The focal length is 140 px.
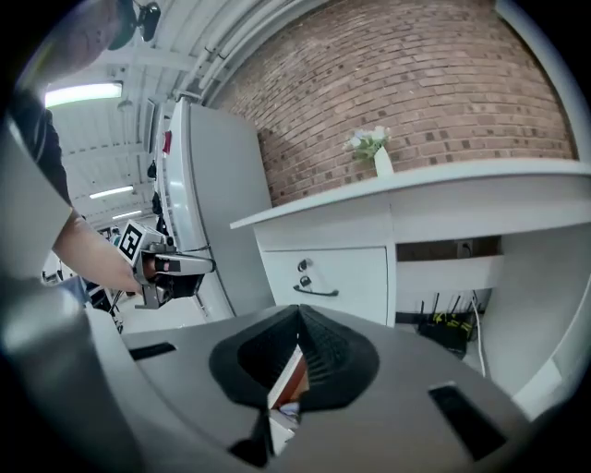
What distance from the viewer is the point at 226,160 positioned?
688 millimetres

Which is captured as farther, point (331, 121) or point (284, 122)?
point (284, 122)

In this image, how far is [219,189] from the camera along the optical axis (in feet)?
2.156

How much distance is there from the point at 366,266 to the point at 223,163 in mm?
836

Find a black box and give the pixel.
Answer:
(448, 334)

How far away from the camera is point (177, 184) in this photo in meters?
0.587

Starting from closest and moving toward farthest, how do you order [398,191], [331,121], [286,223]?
[398,191]
[286,223]
[331,121]

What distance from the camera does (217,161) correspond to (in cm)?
64.2

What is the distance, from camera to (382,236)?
19.4 cm

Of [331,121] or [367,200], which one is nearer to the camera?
[367,200]

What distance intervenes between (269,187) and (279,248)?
2.709ft

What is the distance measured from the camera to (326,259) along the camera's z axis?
0.869 ft

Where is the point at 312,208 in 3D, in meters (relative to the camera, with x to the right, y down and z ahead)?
(0.027, -0.056, 0.253)

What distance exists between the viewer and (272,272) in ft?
1.245

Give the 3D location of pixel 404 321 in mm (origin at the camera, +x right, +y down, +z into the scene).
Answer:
(628, 482, 629)

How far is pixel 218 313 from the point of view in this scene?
69.1 cm

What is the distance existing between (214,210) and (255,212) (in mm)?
263

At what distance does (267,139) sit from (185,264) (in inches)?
43.08
